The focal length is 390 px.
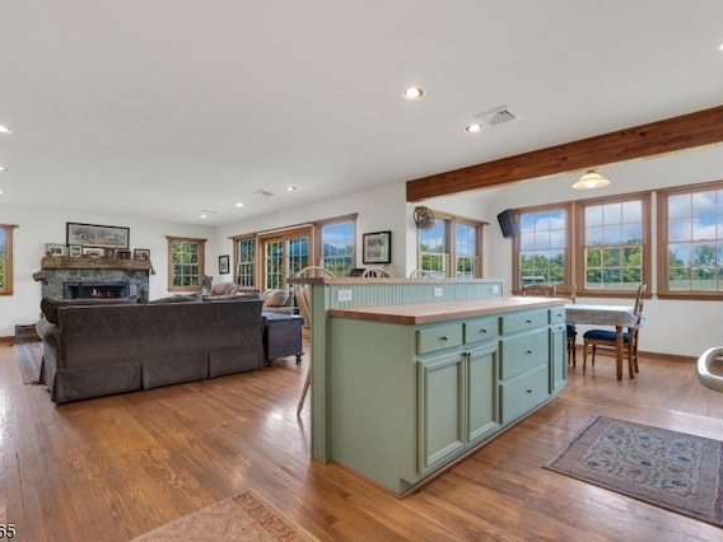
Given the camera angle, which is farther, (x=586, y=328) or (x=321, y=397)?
(x=586, y=328)

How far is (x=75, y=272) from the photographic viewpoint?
23.9ft

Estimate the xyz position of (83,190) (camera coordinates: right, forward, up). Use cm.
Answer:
(-414, 567, 120)

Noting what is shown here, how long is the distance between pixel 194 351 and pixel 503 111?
3.72m

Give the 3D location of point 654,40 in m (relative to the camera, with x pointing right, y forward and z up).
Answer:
(1.67, 2.25, 1.32)

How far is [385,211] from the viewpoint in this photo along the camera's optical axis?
5.81 m

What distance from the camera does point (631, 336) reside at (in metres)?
4.35

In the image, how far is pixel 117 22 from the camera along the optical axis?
2002 millimetres

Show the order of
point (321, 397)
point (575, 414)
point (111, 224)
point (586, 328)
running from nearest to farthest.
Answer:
point (321, 397) < point (575, 414) < point (586, 328) < point (111, 224)

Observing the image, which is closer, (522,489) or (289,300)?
(522,489)

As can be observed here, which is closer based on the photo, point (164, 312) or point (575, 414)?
point (575, 414)

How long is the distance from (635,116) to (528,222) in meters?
3.50

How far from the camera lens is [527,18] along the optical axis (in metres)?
2.05

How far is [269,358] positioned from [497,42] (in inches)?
155

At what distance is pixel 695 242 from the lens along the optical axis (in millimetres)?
5149

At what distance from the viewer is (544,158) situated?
4.21 meters

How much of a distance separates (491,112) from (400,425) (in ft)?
8.48

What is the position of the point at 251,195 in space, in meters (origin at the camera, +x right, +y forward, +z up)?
(-1.79, 6.23, 1.22)

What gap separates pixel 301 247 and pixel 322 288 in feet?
17.6

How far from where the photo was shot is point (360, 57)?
2.38 m

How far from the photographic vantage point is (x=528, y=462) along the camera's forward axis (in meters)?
2.34

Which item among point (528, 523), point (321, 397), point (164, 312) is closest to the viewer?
point (528, 523)

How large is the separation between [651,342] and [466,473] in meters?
4.66
